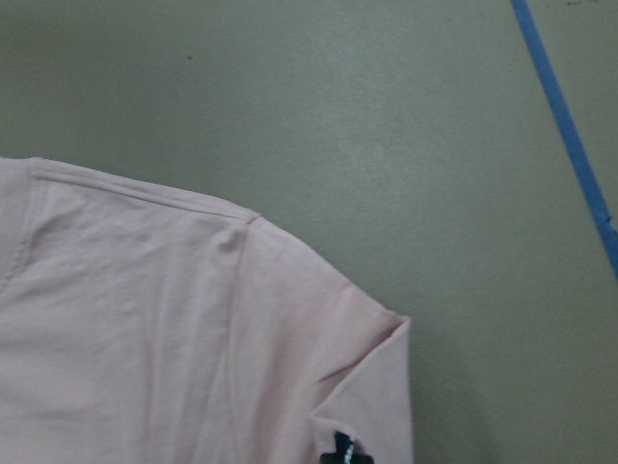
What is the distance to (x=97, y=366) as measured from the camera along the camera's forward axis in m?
0.24

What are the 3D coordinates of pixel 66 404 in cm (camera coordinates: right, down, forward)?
(-11.9, 8.5, 23.3)

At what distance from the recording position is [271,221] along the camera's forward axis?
26.4 centimetres

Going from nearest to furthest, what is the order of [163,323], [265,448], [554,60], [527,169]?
[265,448] → [163,323] → [527,169] → [554,60]

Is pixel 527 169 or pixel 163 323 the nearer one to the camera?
pixel 163 323

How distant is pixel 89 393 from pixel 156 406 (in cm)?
3.4

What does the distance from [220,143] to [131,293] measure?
9.9 cm

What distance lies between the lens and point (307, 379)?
0.23 metres

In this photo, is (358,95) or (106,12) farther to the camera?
(106,12)

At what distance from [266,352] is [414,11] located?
235mm

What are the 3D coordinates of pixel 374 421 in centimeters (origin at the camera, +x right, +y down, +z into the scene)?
(2.7, 7.8, 19.6)

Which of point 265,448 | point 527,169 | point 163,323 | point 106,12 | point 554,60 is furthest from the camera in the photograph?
point 106,12

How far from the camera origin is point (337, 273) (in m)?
0.25

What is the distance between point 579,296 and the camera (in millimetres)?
246

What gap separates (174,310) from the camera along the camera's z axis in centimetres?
24.7

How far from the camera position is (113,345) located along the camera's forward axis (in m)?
0.24

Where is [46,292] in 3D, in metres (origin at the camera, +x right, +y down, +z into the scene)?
(-0.140, 0.032, 0.252)

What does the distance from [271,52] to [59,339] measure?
0.21m

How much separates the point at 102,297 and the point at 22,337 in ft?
0.15

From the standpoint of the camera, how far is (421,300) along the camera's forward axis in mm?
247

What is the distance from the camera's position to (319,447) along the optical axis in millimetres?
187

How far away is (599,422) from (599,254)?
0.09 m

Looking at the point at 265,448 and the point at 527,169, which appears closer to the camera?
the point at 265,448
